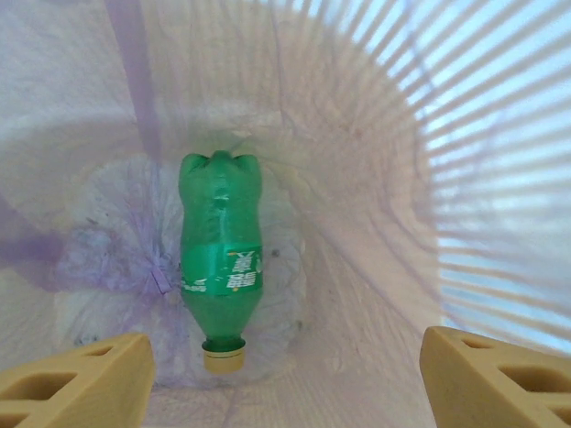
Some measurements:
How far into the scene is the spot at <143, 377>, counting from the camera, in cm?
It's 9.2 centimeters away.
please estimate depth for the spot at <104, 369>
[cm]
It's 7.2 centimeters away.
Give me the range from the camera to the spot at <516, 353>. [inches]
About 2.9 inches from the camera.
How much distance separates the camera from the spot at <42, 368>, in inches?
Approximately 2.8 inches.
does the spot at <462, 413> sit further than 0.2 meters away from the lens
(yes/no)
no
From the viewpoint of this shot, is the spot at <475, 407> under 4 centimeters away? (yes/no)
no
